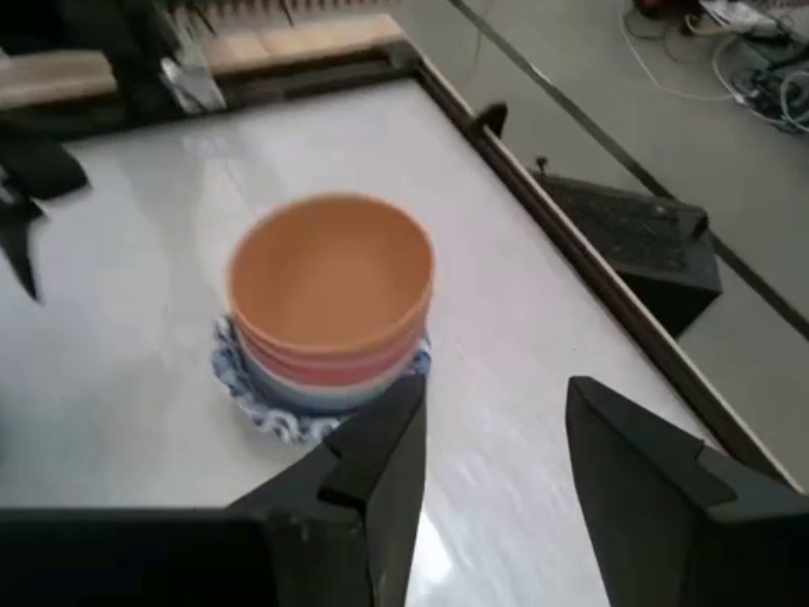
Can you tell whether the orange bowl seen at (331, 270) is broader than 40 centimetres? Answer: No
